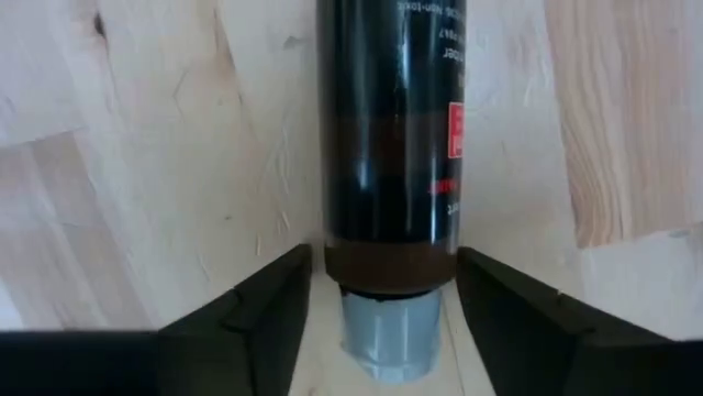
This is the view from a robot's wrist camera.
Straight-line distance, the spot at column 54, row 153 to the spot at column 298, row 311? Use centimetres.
8.2
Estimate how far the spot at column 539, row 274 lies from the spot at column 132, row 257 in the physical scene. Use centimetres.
12.2
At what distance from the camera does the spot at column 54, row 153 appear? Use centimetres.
10.0
